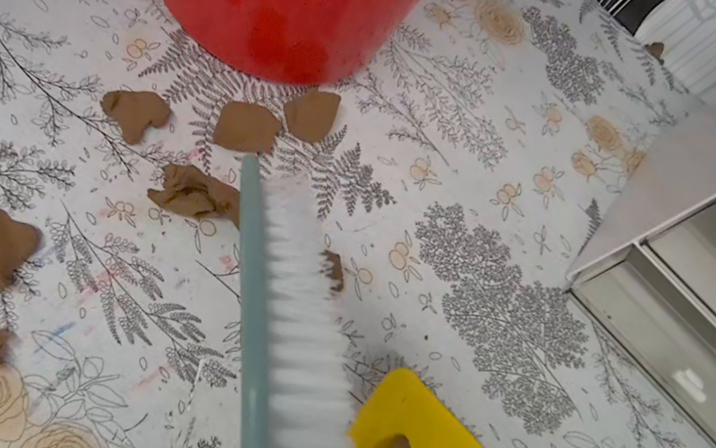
How far away from the viewer does point (x=25, y=172) sit?
A) 126 mm
B) 59 mm
C) 28 mm
D) 267 mm
D) 267 mm
For the log: distance between point (x=708, y=245) and point (x=25, y=172)?
A) 231 mm
B) 506 mm
C) 342 mm
C) 342 mm
How much distance separates the camera from point (x=459, y=392)?
A) 327 mm
B) 194 mm
A) 327 mm
